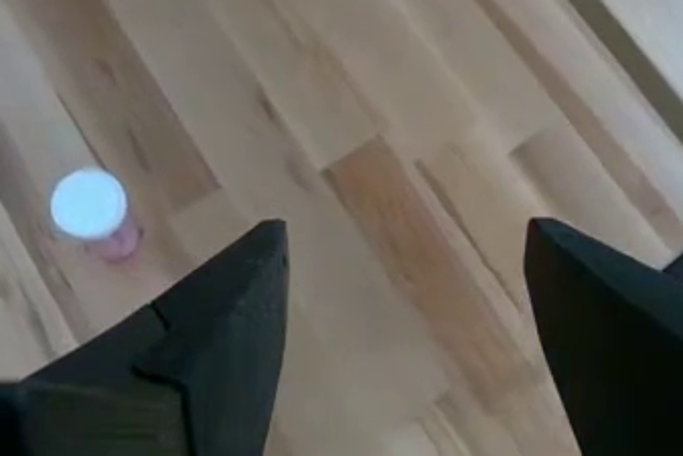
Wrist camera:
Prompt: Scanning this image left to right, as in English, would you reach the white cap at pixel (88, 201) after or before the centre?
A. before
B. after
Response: A

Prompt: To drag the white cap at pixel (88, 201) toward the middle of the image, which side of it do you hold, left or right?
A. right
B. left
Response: A

